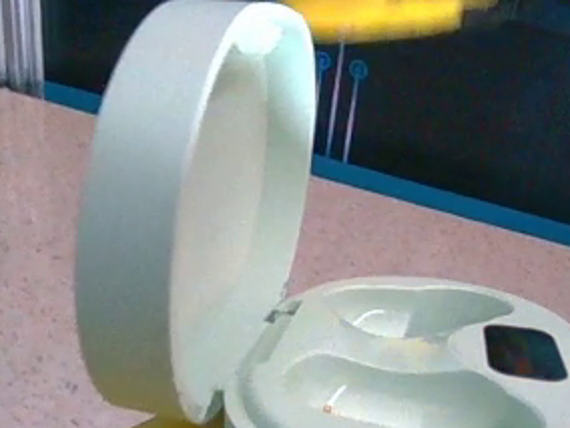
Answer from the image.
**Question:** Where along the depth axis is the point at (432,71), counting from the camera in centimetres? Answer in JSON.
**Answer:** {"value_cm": 68.3}

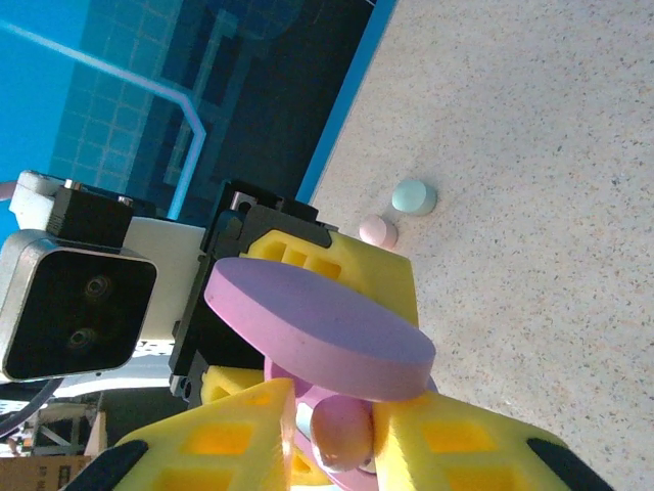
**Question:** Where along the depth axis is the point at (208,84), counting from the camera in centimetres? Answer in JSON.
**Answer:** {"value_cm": 66.6}

